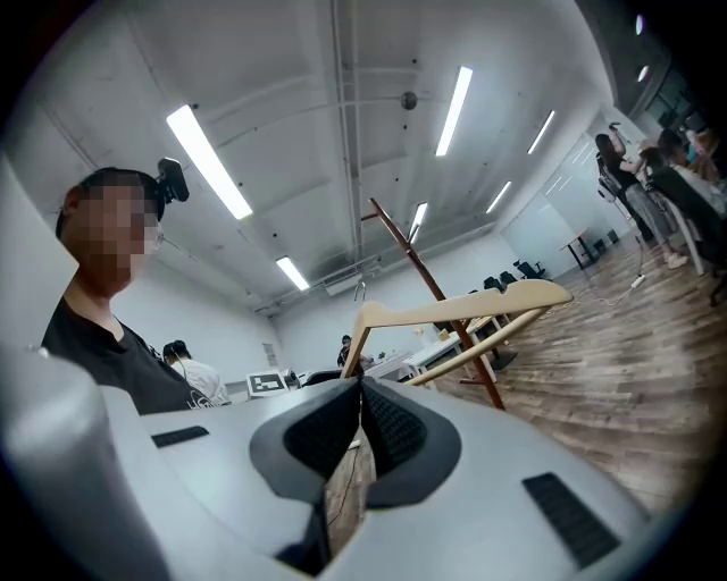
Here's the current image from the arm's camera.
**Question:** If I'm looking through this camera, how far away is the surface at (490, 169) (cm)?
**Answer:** 348.7 cm

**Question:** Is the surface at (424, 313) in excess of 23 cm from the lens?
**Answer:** No

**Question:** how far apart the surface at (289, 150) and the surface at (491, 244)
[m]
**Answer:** 6.372 m

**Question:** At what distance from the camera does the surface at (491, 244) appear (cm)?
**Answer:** 507.7 cm

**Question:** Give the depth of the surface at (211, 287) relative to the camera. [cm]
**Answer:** 232.4 cm

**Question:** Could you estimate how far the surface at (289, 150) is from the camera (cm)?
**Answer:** 159.7 cm

